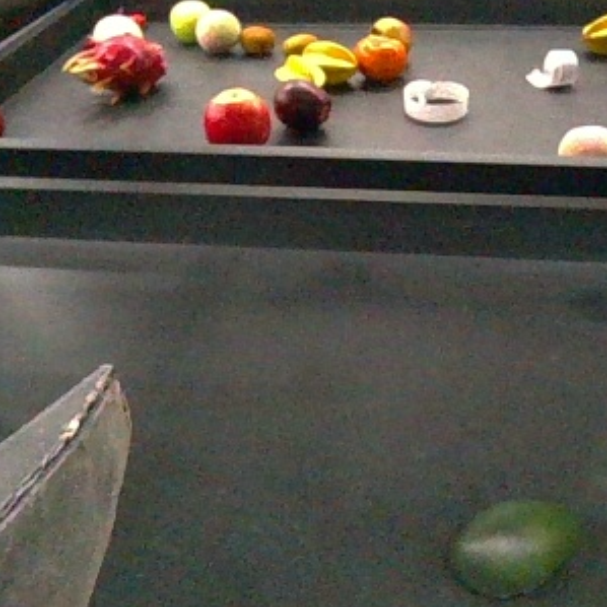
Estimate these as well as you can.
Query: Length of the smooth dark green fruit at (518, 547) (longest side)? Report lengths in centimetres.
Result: 9.3cm
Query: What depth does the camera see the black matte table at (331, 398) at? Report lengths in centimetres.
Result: 71.5cm
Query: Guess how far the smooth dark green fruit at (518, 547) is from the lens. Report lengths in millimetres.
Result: 534mm
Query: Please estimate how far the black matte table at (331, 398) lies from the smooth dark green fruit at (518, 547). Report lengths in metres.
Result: 0.231m
